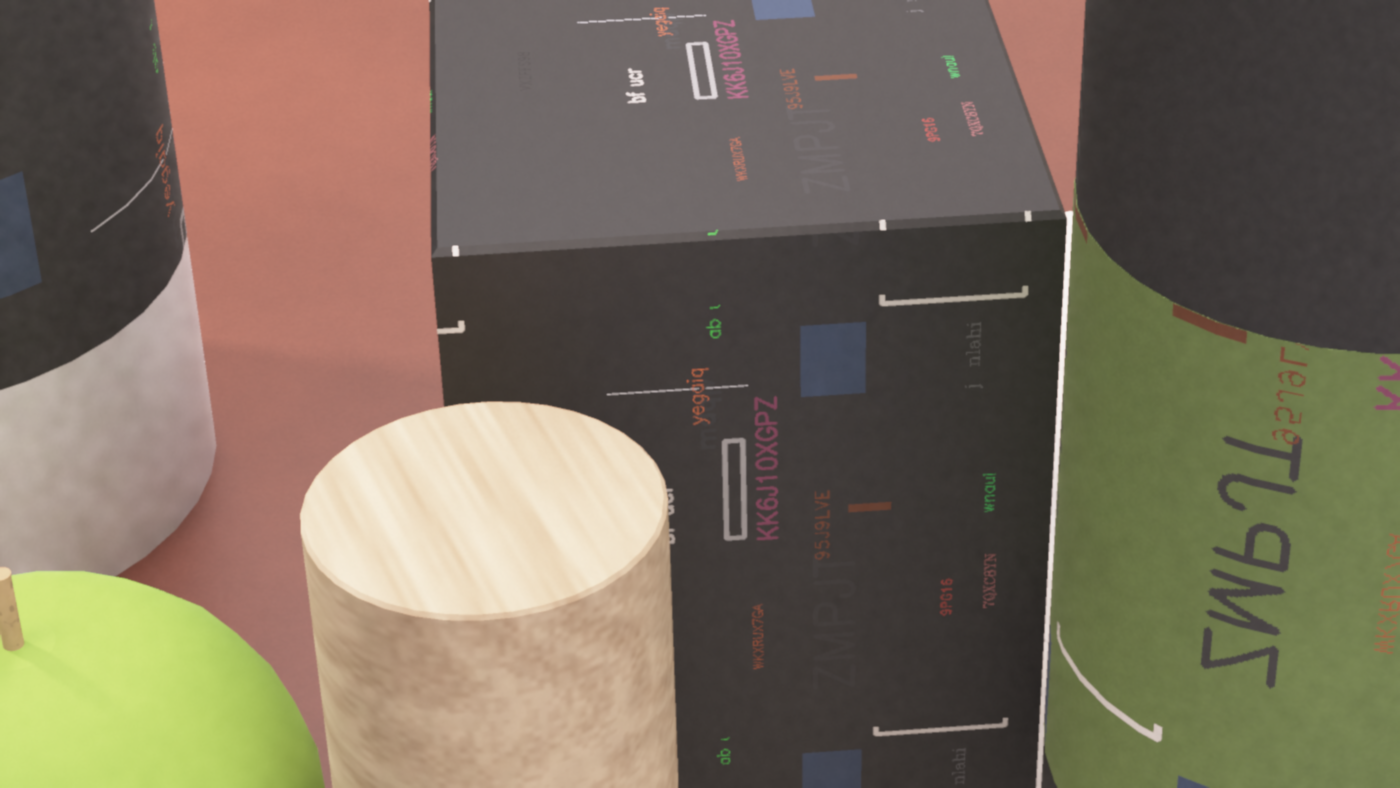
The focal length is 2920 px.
Q1. Is the camera more than 20 centimetres away from the spot at (x=701, y=505)? Reply YES or NO.
A1. YES.

Q2. Estimate depth: the spot at (x=1214, y=450). I need it in centimeters. Roughly is fine. Say it as you would aloud.
A2. Twenty-nine centimetres.

Q3. what depth is the spot at (x=698, y=712) at
I need it in centimeters. Roughly is fine. Say it as you would aloud.
A3. Thirty-eight centimetres.

Q4. I want to know how far the spot at (x=256, y=53) is from the camera. I need it in centimeters. Roughly is fine. Say it as you would aloud.
A4. Fifty-nine centimetres.

Q5. Tell me which of the spot at (x=1074, y=45) and the spot at (x=735, y=538) is more distant from the lens.
A5. The spot at (x=1074, y=45).

Q6. how about the spot at (x=611, y=48), is it farther than 24 centimetres from the camera
Reply YES or NO.
A6. YES.

